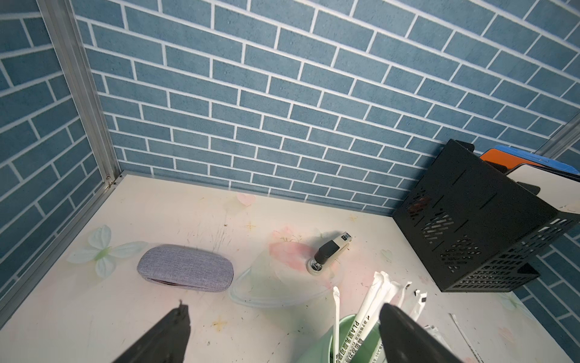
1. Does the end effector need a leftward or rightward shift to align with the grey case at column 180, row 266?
Left.
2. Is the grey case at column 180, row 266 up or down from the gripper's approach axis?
Down.
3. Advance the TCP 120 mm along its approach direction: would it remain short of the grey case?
Yes.
